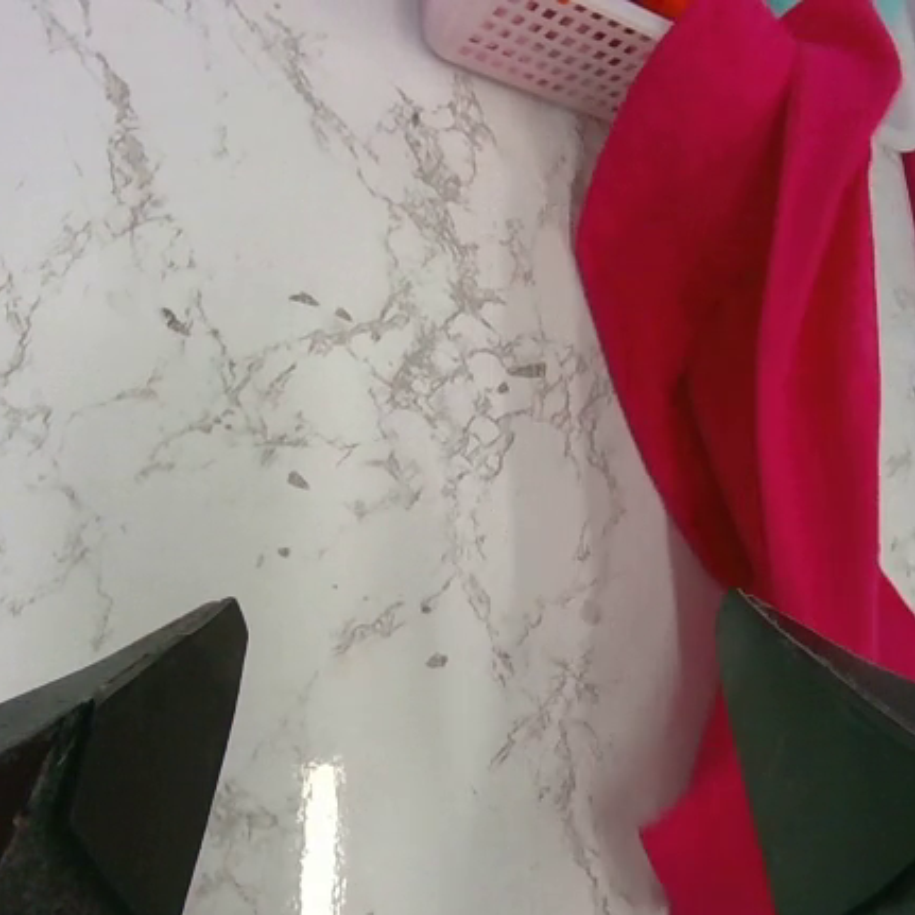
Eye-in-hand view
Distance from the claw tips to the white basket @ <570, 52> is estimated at 41.6 centimeters.
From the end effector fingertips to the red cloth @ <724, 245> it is 35.4 centimeters.
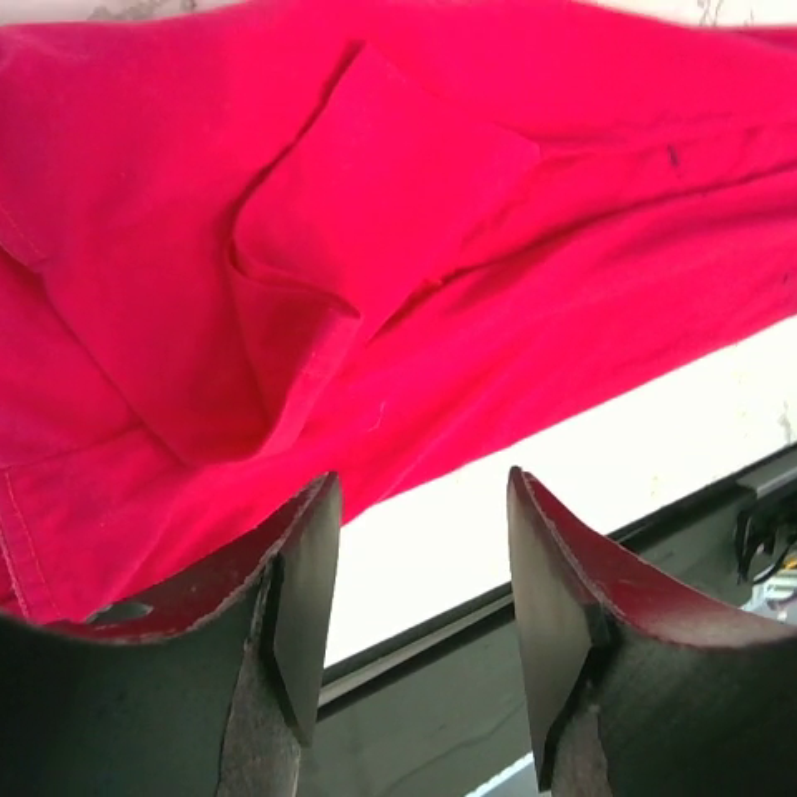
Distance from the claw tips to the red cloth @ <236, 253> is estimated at 13.4 centimeters.
